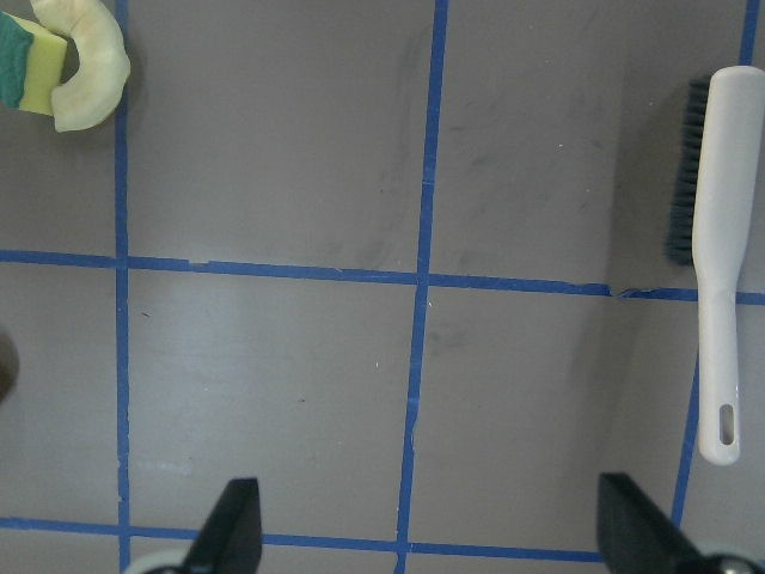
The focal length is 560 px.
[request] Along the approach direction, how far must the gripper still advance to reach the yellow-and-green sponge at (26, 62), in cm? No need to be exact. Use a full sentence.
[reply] Depth-wise, along the approach, the yellow-and-green sponge at (26, 62) lies in front of the fingers by 25 centimeters.
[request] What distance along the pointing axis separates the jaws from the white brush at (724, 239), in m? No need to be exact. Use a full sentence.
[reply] In the gripper's forward direction, the gap from the tips to the white brush at (724, 239) measures 0.24 meters.
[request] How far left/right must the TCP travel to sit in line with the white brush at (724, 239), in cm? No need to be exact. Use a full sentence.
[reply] Seen from the wrist camera, the white brush at (724, 239) is offset from the fingertips by 22 centimeters right.
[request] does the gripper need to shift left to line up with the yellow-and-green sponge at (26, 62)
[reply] Yes
